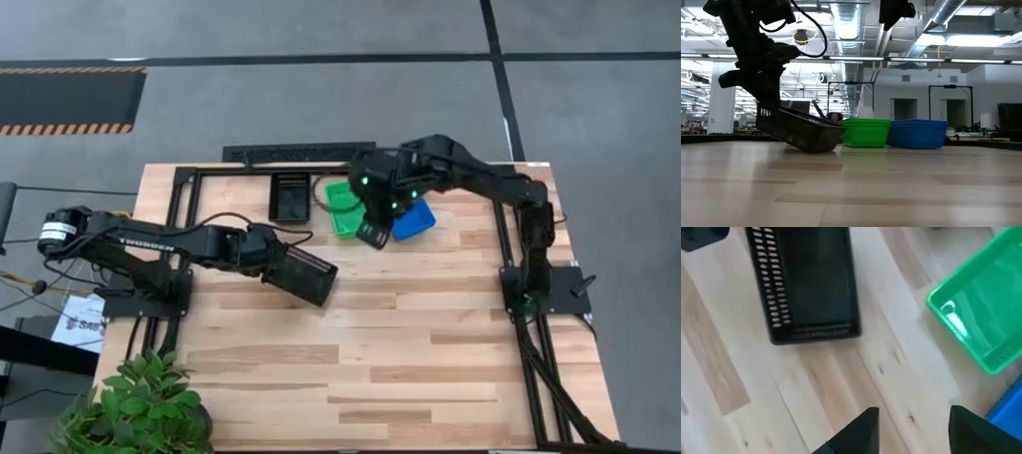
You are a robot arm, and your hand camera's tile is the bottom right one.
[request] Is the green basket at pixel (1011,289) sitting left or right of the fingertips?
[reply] Right.
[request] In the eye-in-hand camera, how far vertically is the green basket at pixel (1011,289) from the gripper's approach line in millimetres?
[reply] Up by 21 mm.
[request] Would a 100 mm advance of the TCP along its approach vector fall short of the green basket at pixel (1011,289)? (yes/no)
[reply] Yes.
